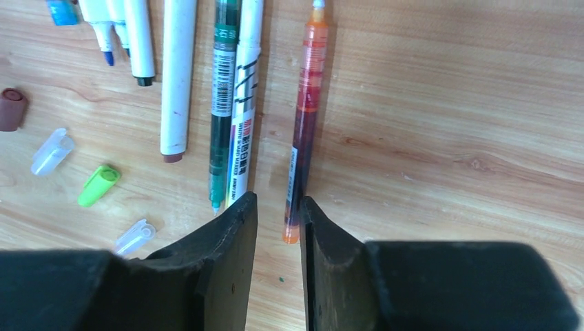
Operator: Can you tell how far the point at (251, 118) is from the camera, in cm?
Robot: around 13.8cm
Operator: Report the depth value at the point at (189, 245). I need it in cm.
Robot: around 8.2cm
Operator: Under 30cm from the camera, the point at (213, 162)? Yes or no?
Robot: yes
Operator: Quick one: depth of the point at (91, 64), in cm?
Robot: around 15.8cm
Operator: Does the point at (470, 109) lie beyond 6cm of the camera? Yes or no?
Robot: yes
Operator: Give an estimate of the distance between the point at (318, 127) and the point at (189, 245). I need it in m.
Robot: around 0.080m
